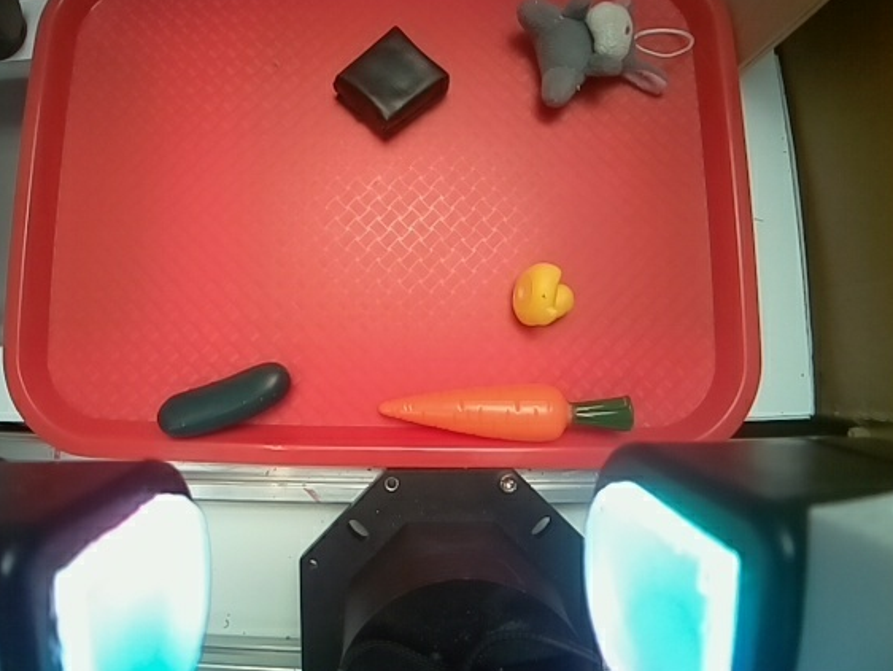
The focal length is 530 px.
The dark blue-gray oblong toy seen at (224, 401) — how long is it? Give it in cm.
7.0 centimetres.

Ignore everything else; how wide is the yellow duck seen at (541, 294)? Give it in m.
0.030 metres.

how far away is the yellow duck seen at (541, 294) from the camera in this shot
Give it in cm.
26.9 centimetres.

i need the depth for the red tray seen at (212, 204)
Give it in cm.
29.7 centimetres.

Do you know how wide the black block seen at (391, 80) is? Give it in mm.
50 millimetres.

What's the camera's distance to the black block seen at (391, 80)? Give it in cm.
28.3 centimetres.

